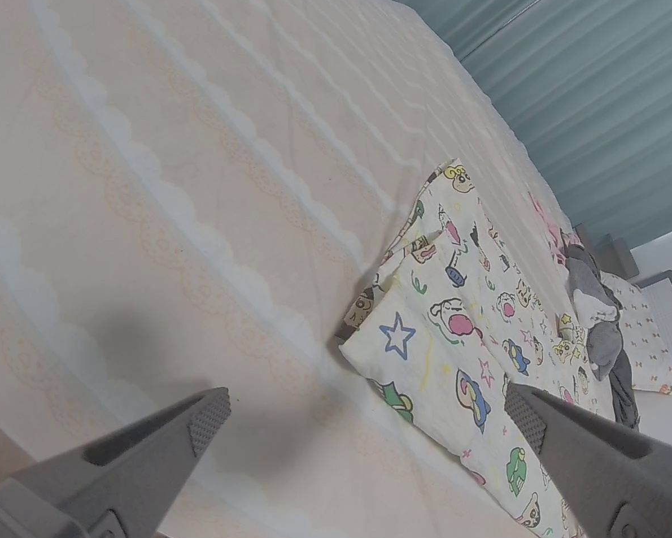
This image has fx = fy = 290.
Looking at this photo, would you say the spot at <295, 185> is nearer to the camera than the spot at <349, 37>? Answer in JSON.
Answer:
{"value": true}
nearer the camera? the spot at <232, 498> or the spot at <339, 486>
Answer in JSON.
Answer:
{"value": "spot at <232, 498>"}
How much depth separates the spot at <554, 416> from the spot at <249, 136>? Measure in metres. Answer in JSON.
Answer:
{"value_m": 0.125}
